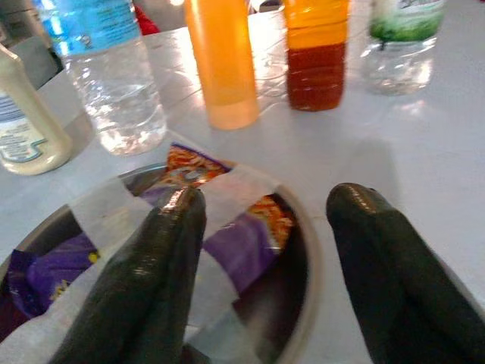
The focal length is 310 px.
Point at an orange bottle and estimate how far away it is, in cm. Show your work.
Pixel: (315, 22)
Opposite edges: (287, 55), (344, 55)
Apparent size = 344 - 287 = 57 px
Real size ≈ 4.9 cm
Depth = focal length · real size / apparent size = 310 · 4.9 / 57 = 26.6 cm
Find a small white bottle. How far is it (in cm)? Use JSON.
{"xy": [35, 145], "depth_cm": 25.6}
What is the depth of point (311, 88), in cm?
29.0
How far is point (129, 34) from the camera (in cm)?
22.0
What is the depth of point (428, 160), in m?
0.22
